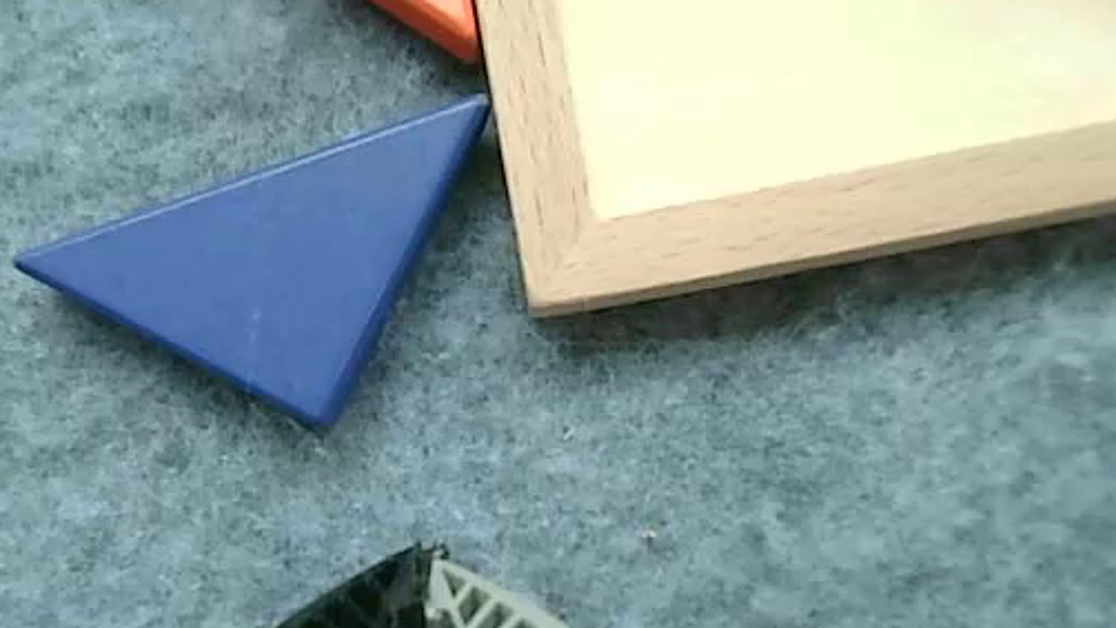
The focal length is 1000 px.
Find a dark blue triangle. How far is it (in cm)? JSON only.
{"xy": [280, 276], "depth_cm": 12.8}
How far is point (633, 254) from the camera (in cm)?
12.5
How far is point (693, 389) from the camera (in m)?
0.13
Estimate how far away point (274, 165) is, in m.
0.14
